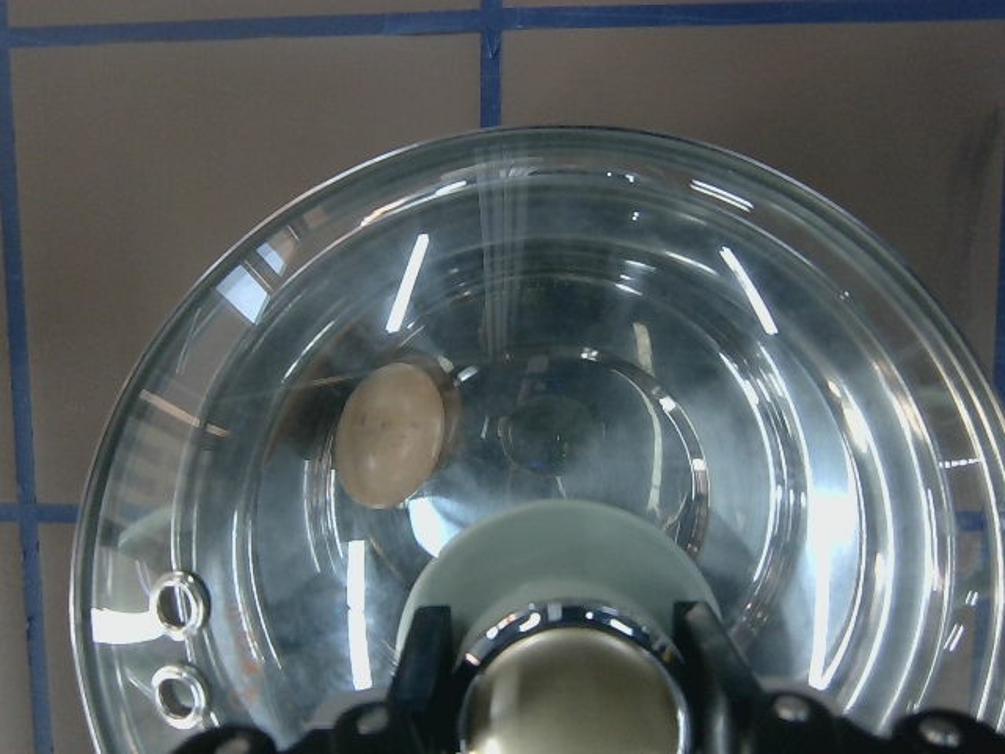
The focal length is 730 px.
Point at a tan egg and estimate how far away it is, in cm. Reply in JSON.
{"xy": [393, 424], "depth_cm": 27.1}
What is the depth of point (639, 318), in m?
0.260
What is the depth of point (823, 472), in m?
0.241
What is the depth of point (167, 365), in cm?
20.1
